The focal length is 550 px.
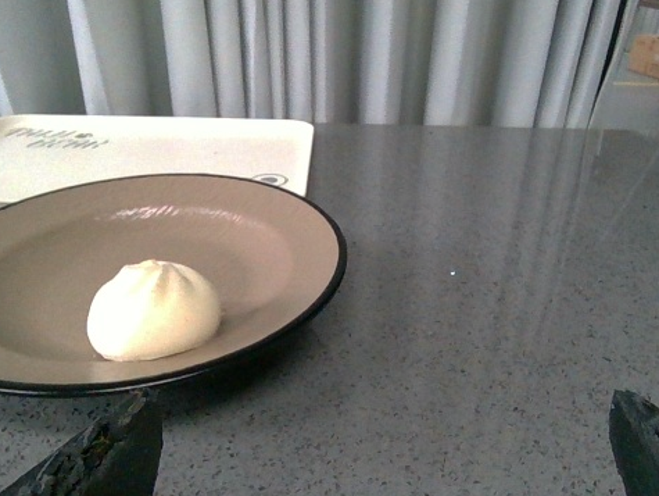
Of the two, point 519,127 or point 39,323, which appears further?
point 519,127

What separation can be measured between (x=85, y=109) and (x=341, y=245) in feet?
2.028

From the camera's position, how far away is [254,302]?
0.979 feet

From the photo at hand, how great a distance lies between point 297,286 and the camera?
0.912 feet

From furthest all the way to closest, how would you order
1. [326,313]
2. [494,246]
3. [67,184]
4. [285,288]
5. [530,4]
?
[530,4], [67,184], [494,246], [326,313], [285,288]

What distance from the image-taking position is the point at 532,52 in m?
0.708

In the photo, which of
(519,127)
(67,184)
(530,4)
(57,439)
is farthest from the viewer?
(519,127)

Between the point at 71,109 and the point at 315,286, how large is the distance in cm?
63.8

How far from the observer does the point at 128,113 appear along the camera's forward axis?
0.740 metres

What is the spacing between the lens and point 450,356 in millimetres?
297

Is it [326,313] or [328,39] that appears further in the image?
[328,39]

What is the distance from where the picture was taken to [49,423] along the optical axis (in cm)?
24.7

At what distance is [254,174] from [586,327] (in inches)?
13.32

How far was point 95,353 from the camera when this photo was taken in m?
0.270

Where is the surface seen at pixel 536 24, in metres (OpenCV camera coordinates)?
(0.253, -0.273, 0.690)

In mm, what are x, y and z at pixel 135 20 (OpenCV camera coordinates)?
(-241, -281, 699)

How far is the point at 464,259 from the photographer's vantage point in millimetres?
401

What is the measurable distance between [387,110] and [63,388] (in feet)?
2.016

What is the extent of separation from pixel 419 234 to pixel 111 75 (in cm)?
48.1

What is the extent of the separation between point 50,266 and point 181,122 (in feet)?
1.289

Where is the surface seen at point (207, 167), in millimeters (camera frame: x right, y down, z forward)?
(-123, -80, 562)

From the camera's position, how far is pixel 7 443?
0.235m

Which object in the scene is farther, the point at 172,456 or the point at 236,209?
the point at 236,209
